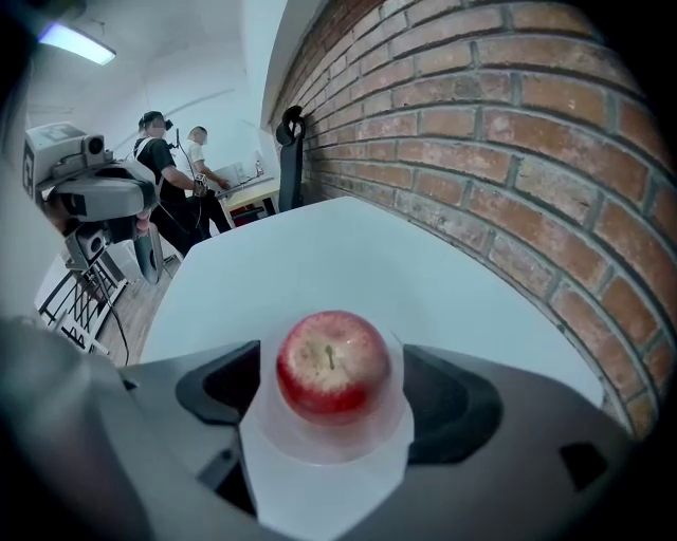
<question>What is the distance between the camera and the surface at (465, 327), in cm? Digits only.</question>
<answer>15.6</answer>
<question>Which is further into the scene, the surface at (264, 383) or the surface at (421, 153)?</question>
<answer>surface at (421, 153)</answer>
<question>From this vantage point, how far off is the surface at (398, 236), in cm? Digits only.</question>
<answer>32.5</answer>
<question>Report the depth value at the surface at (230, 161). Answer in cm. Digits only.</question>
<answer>170.0</answer>
